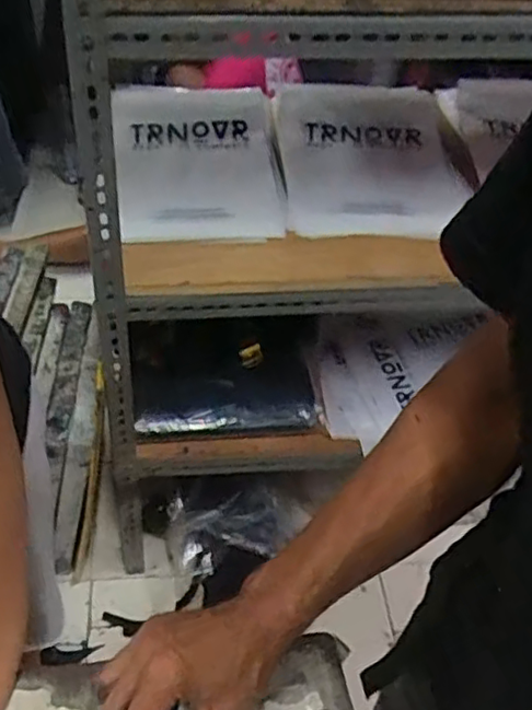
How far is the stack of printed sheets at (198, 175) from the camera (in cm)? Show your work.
Endpoints: (115, 165), (278, 165)
Physical size ≈ 25.2 cm
Size in the image = 278 − 115 = 163 px
Focal length ≈ 690 px
Depth = focal length × physical size / size in the image = 690 × 25.2 / 163 = 106.7 cm
